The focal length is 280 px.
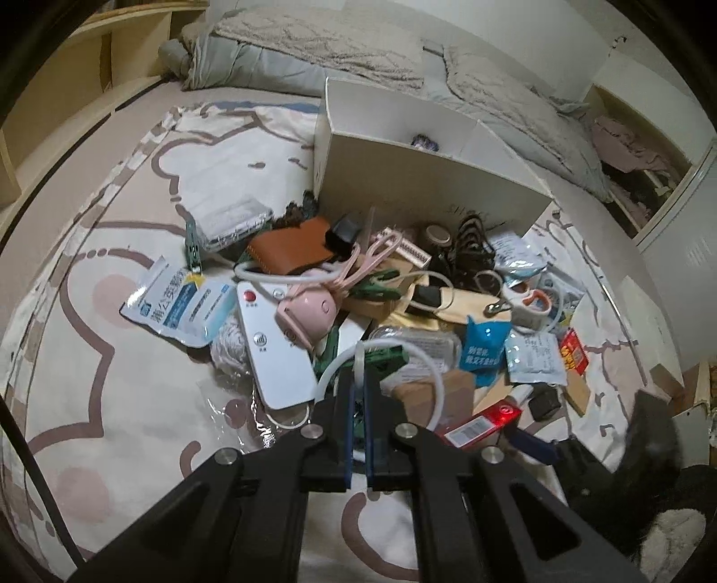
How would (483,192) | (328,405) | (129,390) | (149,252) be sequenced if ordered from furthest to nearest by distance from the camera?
(483,192) > (149,252) > (129,390) > (328,405)

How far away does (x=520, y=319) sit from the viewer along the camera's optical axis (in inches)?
10.11

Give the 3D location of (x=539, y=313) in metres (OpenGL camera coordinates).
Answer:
(0.187, -0.006, -0.236)

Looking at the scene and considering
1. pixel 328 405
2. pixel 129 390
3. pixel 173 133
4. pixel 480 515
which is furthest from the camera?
pixel 173 133

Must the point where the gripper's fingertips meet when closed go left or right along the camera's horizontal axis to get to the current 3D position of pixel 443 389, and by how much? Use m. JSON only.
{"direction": "right", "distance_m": 0.058}

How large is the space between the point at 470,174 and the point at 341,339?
217 millimetres

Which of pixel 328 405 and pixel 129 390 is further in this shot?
pixel 129 390

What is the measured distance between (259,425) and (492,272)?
0.793 ft

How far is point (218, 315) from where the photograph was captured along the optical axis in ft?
0.630

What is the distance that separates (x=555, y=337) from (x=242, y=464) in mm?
338

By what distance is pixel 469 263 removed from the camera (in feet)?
0.850

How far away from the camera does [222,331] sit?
167mm

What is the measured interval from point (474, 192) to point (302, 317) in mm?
239

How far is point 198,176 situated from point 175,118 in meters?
0.202

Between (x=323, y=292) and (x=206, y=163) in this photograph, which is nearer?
(x=323, y=292)

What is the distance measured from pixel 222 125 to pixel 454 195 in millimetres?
394

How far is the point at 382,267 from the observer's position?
0.225m

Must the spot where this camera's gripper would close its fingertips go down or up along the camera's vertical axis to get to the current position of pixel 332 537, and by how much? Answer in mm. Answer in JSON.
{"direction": "down", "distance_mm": 118}

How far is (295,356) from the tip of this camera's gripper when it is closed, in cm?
5.6

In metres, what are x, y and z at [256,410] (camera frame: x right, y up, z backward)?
(-0.059, -0.061, -0.148)

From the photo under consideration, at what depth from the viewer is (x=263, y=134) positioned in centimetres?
38.4

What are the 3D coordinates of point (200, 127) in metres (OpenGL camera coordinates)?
(-0.262, 0.303, -0.335)

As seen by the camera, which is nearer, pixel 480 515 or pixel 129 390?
pixel 480 515

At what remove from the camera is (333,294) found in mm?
199

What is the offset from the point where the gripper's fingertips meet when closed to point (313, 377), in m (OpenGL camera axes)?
(-0.027, -0.010, -0.041)

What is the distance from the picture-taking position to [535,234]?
44.2cm

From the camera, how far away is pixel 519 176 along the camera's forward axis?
341mm
